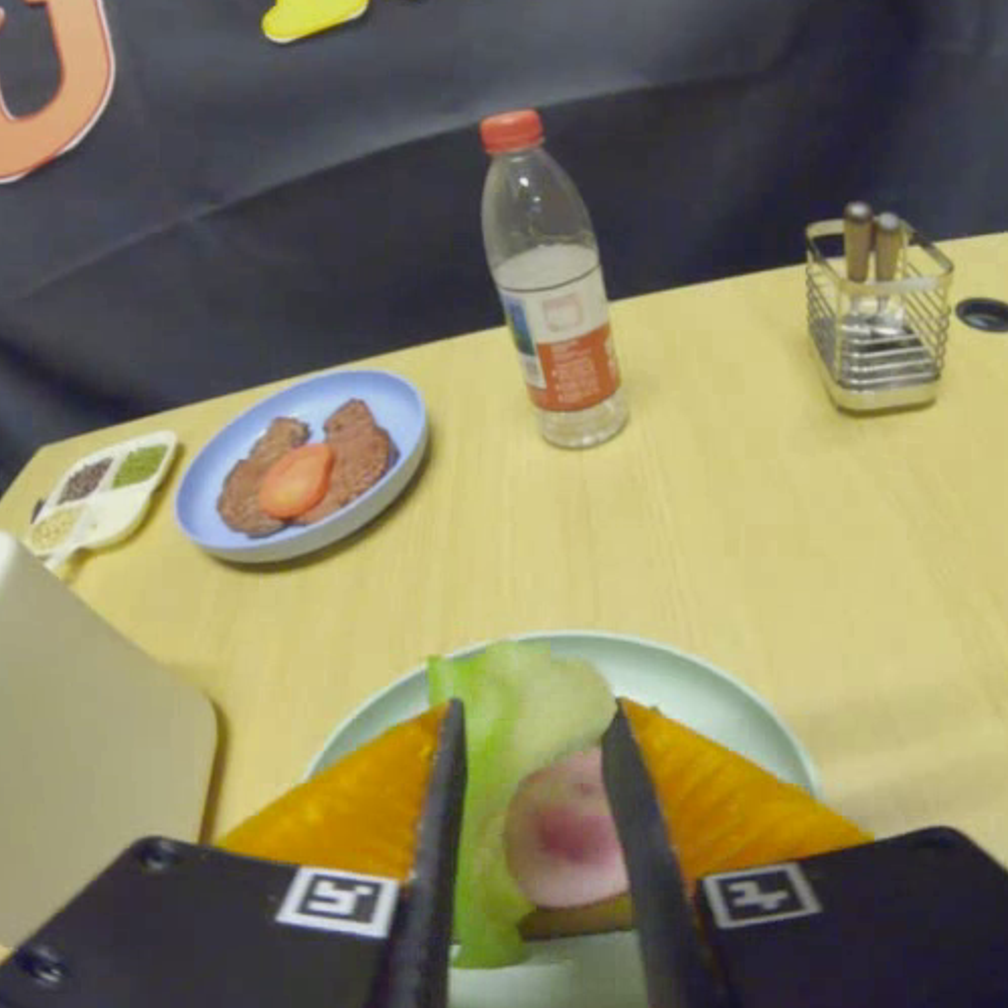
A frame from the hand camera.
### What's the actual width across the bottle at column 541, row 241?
About 5.9 centimetres.

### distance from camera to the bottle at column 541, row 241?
It's 34.0 centimetres away.

